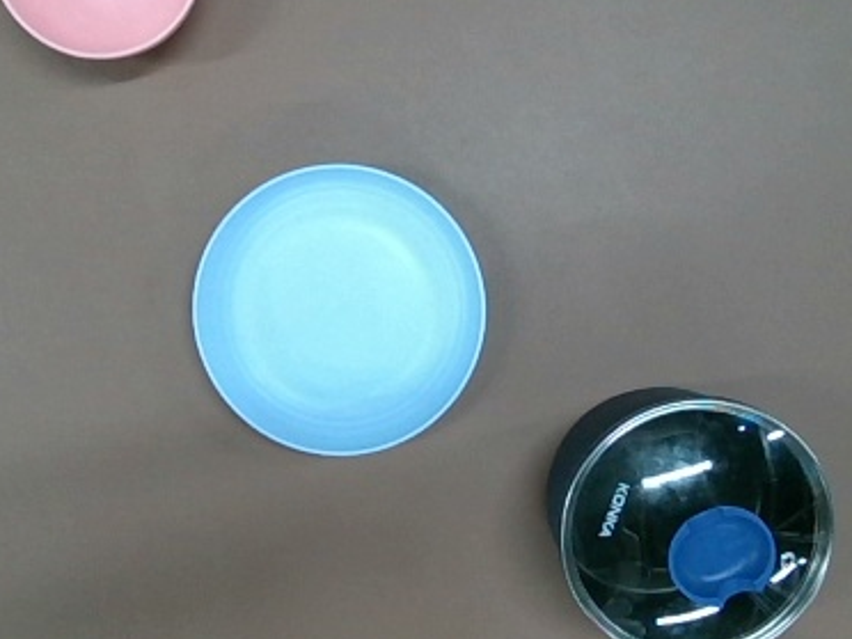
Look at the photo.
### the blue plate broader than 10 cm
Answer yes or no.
yes

